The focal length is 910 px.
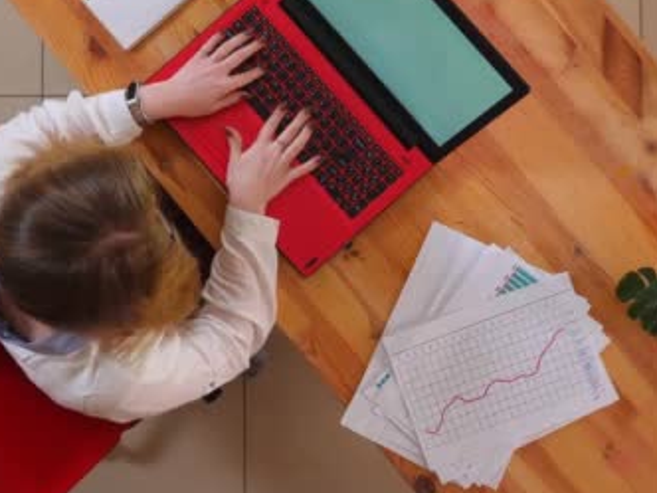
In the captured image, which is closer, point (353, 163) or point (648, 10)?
point (353, 163)

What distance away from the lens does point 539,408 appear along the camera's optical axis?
4.36ft

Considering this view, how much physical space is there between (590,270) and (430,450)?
0.34 metres

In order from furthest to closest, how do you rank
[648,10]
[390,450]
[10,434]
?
[648,10], [390,450], [10,434]

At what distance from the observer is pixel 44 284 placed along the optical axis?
0.97 meters

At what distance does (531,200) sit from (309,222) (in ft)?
1.04

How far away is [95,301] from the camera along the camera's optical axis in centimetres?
99

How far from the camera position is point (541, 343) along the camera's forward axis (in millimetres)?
1337

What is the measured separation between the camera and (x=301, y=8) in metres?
1.24

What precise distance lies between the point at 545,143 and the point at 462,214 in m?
0.16

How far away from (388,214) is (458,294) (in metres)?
0.15

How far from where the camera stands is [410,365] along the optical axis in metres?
1.31

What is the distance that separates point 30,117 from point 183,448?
3.39 feet

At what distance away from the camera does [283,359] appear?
206 centimetres

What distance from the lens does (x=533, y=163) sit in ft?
4.34

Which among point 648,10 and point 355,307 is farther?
point 648,10

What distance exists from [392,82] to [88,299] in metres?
0.53

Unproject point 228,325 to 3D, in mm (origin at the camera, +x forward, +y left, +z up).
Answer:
(1245, 137, -109)

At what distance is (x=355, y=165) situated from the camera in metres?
1.26

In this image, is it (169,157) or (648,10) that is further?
(648,10)

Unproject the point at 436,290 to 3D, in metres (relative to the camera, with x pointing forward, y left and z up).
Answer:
(1.31, -0.15, -0.06)

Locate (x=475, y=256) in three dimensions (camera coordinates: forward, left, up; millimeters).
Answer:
(1313, -205, -13)

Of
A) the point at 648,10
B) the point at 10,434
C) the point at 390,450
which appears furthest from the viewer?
the point at 648,10
